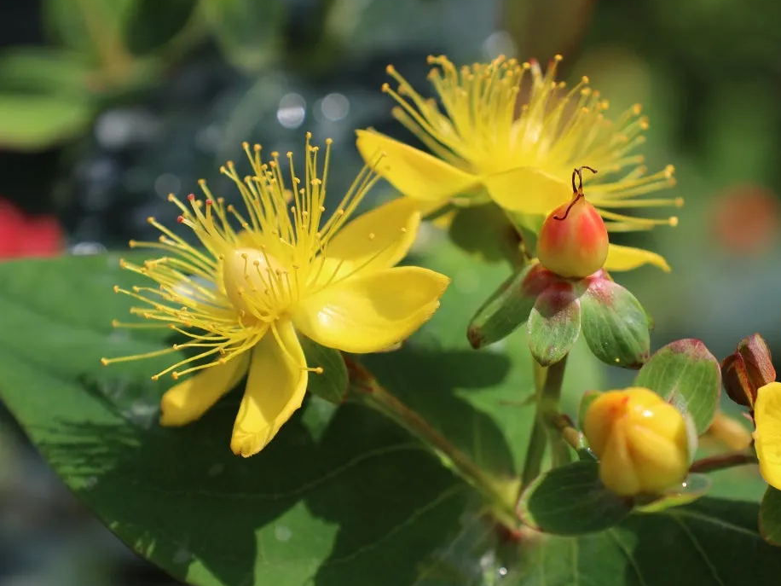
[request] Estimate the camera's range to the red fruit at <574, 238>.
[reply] 5.9 inches
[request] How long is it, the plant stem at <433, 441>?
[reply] 0.9 inches
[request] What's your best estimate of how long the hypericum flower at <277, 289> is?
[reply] 1.3 inches
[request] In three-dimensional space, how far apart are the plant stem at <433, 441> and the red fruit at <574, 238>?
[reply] 1.1 inches
